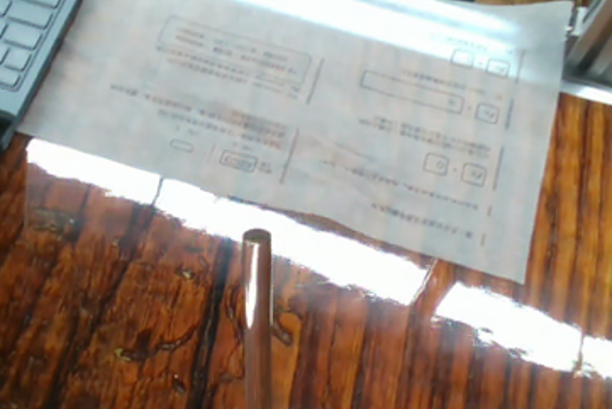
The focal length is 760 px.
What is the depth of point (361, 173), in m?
0.508
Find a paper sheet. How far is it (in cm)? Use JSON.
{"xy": [341, 97], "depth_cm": 53.3}
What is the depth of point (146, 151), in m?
0.503
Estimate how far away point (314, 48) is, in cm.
55.0
